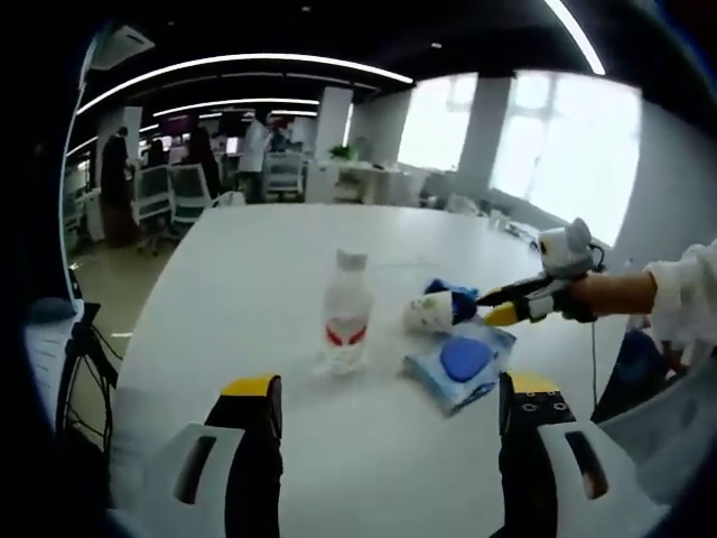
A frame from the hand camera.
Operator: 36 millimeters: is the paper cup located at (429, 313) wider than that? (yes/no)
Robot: yes
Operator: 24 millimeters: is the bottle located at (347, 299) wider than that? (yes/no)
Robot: yes
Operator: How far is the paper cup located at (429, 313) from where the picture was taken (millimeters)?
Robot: 374 millimeters
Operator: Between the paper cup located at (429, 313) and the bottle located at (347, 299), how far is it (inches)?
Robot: 6.9 inches
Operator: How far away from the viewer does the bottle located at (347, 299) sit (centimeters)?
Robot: 24.5 centimeters
